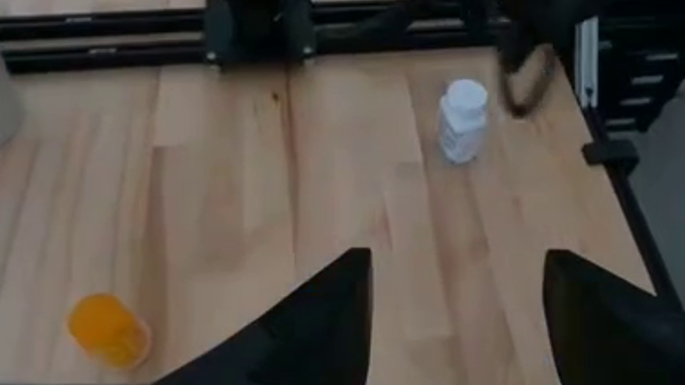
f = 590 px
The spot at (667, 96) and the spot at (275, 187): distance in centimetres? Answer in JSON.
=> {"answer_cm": 60.1}
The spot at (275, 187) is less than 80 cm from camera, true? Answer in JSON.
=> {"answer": true}
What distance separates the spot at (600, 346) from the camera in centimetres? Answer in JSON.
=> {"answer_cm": 7.9}
